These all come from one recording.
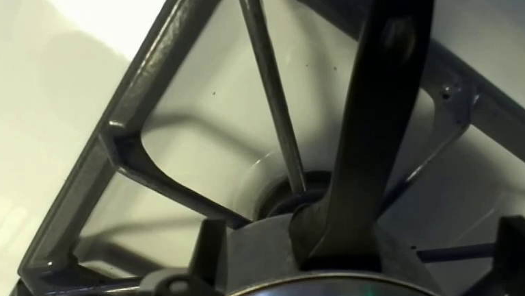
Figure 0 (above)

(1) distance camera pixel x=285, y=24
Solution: Approximately 24.7 cm.
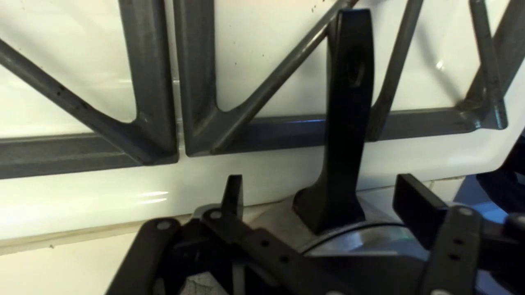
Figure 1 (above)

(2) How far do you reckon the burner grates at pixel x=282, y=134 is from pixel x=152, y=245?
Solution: Approximately 10.8 cm.
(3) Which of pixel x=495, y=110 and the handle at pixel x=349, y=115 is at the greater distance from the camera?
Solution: Pixel x=495, y=110.
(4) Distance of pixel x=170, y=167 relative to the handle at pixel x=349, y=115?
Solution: Approximately 10.8 cm.
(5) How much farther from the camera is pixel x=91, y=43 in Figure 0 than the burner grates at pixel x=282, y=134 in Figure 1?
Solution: 5.7 cm.
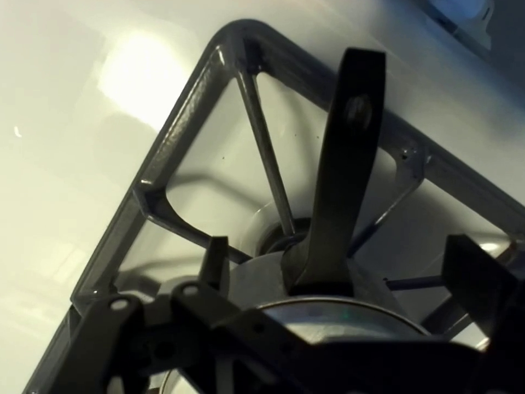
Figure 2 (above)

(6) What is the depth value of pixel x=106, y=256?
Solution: Approximately 27.1 cm.
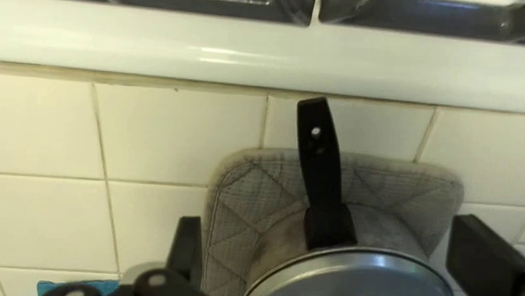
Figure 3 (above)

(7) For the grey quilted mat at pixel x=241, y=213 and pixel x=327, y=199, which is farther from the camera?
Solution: The grey quilted mat at pixel x=241, y=213.
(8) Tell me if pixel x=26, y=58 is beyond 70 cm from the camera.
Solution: No.
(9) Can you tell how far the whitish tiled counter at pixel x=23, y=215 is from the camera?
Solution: Approximately 36.0 cm.
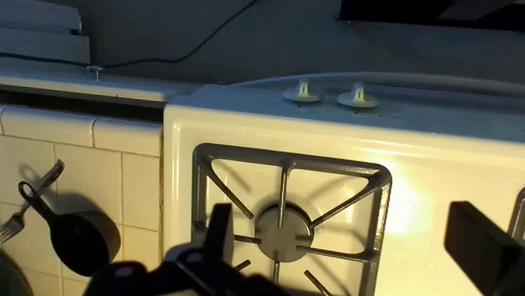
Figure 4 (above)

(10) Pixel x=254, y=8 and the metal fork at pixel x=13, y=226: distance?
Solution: Approximately 96.6 cm.
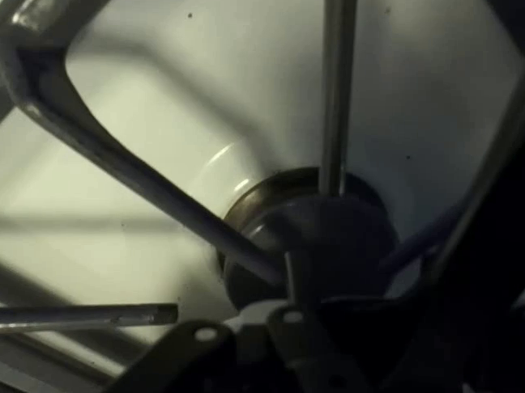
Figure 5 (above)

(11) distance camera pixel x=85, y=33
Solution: Approximately 18.9 cm.
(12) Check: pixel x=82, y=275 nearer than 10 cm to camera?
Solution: No.
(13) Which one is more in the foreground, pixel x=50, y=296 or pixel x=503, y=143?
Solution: Pixel x=503, y=143.
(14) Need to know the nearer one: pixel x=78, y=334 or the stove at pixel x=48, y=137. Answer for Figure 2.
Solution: Pixel x=78, y=334.
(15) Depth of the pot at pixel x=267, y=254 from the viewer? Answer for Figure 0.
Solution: Approximately 20.5 cm.
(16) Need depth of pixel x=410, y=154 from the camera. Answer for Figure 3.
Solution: Approximately 32.9 cm.
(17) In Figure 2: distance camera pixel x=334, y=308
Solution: Approximately 18.5 cm.
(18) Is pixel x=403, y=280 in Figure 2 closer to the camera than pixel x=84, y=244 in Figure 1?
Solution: No.
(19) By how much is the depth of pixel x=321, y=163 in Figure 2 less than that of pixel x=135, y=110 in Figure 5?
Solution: 4.6 cm.
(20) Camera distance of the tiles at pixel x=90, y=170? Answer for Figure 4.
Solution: Approximately 58.8 cm.
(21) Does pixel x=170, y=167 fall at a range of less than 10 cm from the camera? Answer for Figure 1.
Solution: No.
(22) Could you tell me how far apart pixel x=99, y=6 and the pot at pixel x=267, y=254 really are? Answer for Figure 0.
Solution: Approximately 13.6 cm.
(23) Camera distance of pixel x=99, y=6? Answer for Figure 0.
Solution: Approximately 23.5 cm.
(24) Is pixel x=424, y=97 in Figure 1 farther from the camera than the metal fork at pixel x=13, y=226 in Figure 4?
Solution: No.
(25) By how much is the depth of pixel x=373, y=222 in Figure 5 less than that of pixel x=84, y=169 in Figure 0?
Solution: 4.1 cm.
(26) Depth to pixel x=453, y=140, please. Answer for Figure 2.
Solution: Approximately 23.4 cm.
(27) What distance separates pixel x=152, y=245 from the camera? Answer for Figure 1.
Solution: Approximately 9.8 cm.
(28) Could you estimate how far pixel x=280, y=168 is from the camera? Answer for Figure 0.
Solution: Approximately 28.6 cm.
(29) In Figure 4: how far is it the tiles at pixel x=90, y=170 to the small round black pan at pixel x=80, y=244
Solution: Approximately 10.9 cm.
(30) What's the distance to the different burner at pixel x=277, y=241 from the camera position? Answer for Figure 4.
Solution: Approximately 54.4 cm.
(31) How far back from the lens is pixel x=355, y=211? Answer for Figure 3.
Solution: Approximately 33.5 cm.
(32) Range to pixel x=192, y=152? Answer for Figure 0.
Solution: Approximately 28.5 cm.
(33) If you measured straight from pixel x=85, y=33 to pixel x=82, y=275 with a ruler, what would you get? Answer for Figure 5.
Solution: Approximately 10.1 cm.
